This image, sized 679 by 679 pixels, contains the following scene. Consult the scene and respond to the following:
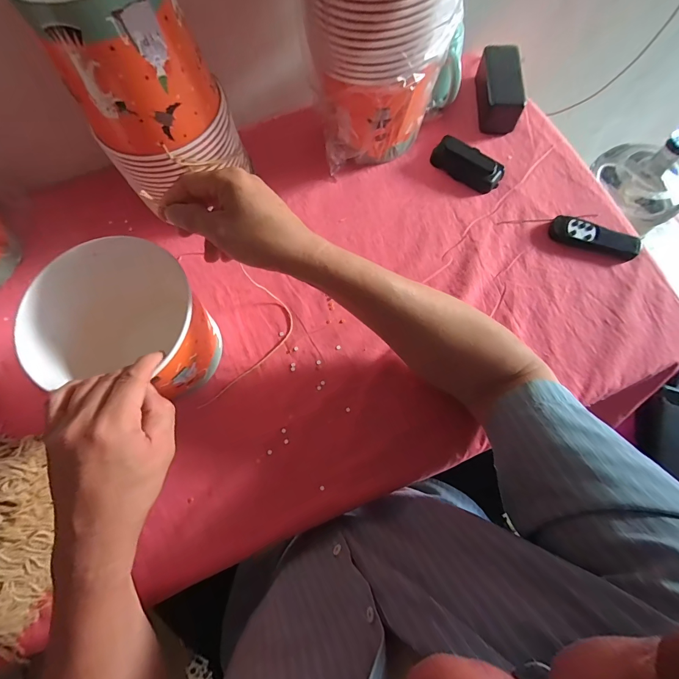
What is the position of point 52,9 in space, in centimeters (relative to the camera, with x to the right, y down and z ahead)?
(-24.1, -27.7, 28.6)

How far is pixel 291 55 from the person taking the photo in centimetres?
50.6

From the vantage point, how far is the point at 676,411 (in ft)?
1.674

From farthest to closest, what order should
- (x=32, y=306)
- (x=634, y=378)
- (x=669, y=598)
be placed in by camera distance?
(x=634, y=378)
(x=32, y=306)
(x=669, y=598)

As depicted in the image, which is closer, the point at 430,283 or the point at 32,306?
the point at 32,306

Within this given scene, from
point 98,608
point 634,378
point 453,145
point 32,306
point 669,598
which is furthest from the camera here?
point 453,145

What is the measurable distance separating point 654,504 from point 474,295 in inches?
11.49

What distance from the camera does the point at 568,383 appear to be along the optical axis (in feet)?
1.407

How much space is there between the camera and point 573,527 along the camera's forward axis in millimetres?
236

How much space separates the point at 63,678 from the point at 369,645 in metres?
0.227

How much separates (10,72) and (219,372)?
1.580ft

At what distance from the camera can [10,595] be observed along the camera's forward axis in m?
0.354

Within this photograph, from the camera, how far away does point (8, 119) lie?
1.522ft

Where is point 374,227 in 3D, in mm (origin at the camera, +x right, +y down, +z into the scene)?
(51, -163, 496)

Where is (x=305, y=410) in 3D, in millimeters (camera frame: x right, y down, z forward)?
(-43, 88, 421)

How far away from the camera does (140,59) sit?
31.8 centimetres

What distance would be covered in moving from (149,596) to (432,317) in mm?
423

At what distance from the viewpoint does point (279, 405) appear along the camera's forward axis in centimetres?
42.3

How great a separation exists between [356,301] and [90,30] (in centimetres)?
32.3

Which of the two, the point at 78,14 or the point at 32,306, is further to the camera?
the point at 32,306

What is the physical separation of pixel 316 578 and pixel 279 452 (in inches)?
5.24

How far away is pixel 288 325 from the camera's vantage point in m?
0.455

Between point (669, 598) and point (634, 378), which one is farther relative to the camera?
point (634, 378)
